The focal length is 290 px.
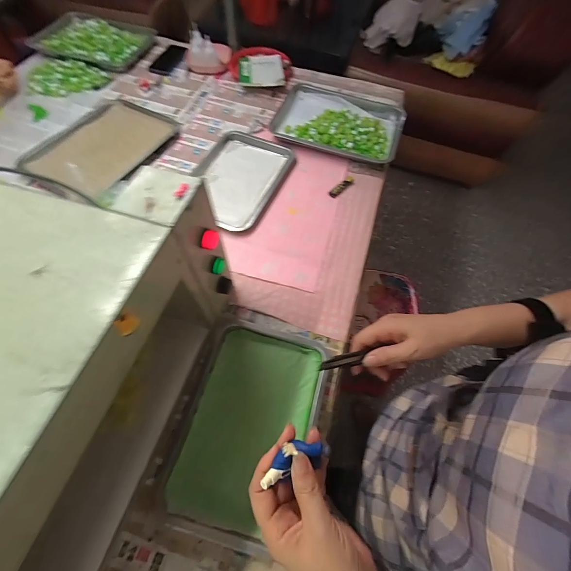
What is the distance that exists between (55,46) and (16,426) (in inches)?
48.40

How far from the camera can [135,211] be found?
0.32 metres

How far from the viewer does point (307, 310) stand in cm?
57.4

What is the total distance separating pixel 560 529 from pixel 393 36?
5.554 feet

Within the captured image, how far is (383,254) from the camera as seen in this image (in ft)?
4.85

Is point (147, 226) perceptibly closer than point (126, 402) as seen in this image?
Yes

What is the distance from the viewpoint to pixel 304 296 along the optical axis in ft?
1.93

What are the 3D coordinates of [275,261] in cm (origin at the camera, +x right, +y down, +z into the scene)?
(-2.2, -5.1, 61.3)

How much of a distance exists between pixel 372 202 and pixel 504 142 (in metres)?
1.24

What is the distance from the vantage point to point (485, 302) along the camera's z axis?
53.27 inches

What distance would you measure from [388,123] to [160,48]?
0.81m

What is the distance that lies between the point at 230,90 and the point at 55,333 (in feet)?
2.96

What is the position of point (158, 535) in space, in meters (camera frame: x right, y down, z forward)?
(-0.180, 0.353, 0.409)

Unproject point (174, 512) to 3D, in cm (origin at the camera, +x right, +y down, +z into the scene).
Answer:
(-15.7, 32.0, 40.9)

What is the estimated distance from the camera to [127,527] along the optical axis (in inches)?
16.14

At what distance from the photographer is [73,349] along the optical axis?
9.90 inches

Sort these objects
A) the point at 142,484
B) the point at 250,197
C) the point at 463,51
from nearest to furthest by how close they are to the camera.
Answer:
1. the point at 142,484
2. the point at 250,197
3. the point at 463,51

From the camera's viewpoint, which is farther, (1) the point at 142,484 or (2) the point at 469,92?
(2) the point at 469,92

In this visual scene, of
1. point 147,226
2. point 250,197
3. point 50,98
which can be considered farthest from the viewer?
point 50,98

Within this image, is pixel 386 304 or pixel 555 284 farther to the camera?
pixel 555 284

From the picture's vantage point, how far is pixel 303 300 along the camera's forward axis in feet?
1.91

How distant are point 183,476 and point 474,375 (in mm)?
485

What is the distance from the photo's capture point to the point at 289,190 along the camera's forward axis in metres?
0.70
